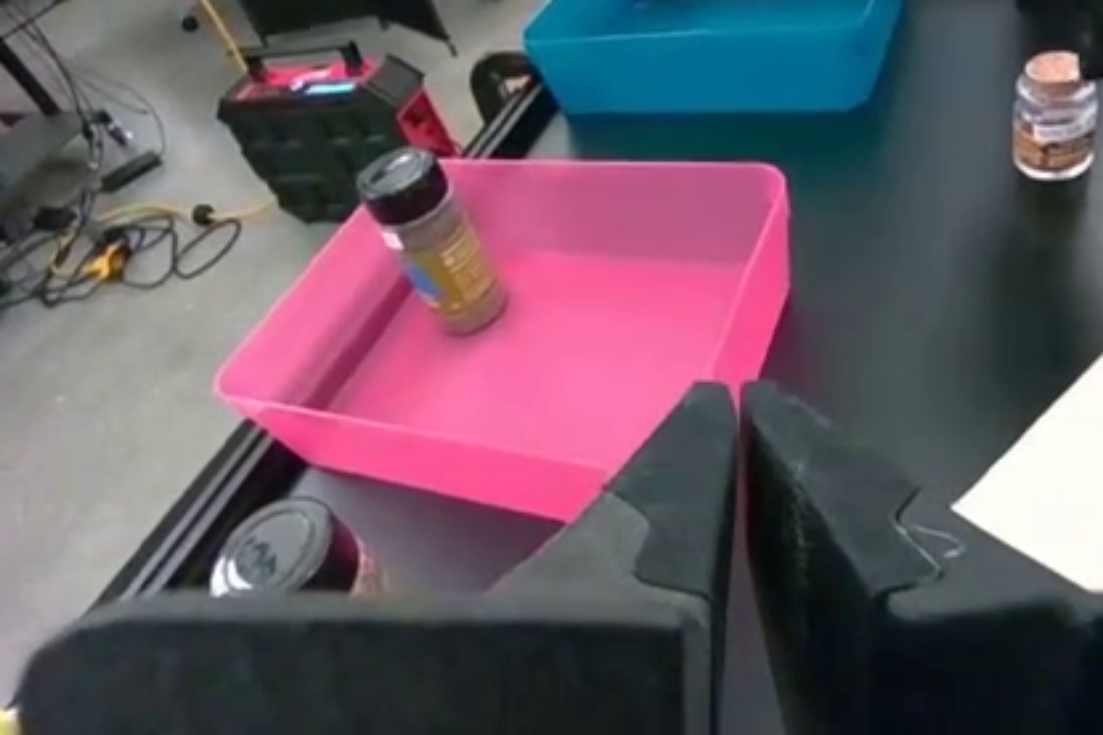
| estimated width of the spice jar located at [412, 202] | 4.0 cm |
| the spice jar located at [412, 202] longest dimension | 10.9 cm |
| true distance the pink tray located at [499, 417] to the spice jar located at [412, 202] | 11.9 cm |
